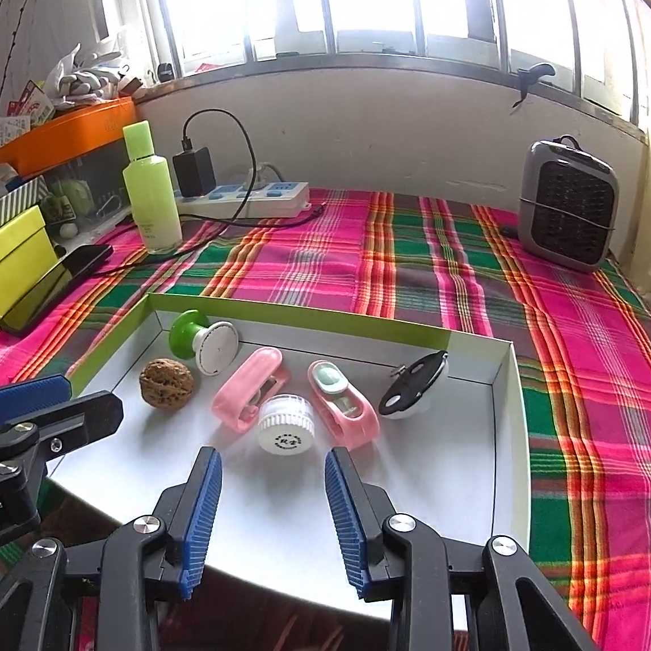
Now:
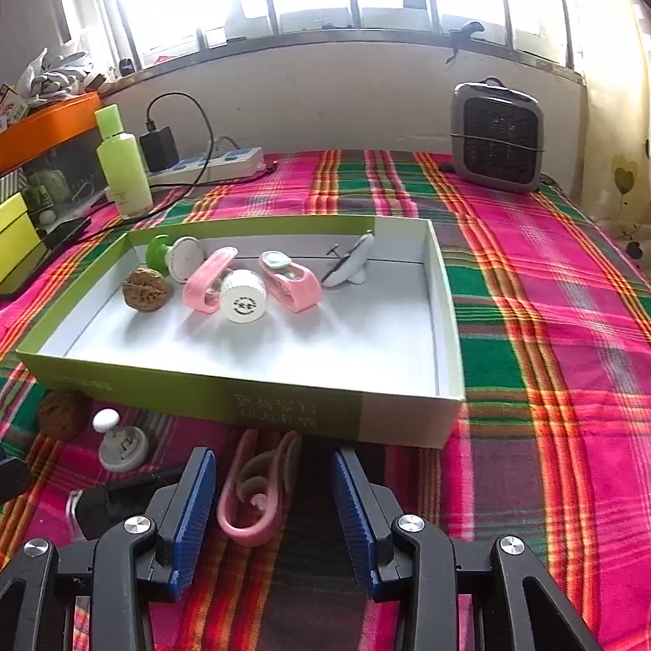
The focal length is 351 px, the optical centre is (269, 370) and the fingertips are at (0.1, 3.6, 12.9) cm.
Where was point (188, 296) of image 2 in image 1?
[219, 410]
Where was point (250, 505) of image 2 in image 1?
out of view
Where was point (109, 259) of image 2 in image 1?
[127, 326]
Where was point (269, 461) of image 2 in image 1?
out of view
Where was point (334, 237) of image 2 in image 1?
[397, 346]
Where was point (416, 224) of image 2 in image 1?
[494, 343]
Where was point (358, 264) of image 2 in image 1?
[428, 400]
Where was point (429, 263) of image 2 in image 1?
[503, 398]
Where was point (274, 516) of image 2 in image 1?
out of view
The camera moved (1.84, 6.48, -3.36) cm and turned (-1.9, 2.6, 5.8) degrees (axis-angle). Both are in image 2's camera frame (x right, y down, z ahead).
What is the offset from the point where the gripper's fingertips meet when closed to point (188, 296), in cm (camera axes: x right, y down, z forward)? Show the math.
In image 1: (219, 410)
Lens distortion: small
Corrected for the turn = (219, 410) rotated by (1.9, -2.6, -5.8) degrees = (207, 404)
Disparity in y = 404 − 296 = 108 px
Pixels from centre = 404 − 370 = 34 px
Depth = (focal length × move down − pixels from centre × move ahead) ÷ disparity = (351 × 6.48 − 34 × (-3.36)) ÷ 108 = (2274.48 − (-114.24)) ÷ 108 = 2388.72 ÷ 108 = 22.1 cm
Right of the camera ≈ -5.3 cm
Down from the camera ≈ -4.8 cm
From the fingertips = (right, down, depth) − fingertips = (-5.3, -4.8, 22.1) − (0.1, 3.6, 12.9) = (-5.4, -8.4, 9.2) cm
Would the fingertips close on that exact spot? no
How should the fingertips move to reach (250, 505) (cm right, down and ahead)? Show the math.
In image 1: out of view, so can't triangulate
Depth ≈ 13.0 cm
Right of the camera ≈ -0.7 cm
Down from the camera ≈ 5.3 cm
From the fingertips = (right, down, depth) − fingertips = (-0.7, 5.3, 13.0) − (0.1, 3.6, 12.9) = (-0.8, 1.7, 0.1) cm
Would the fingertips close on that exact spot? maybe
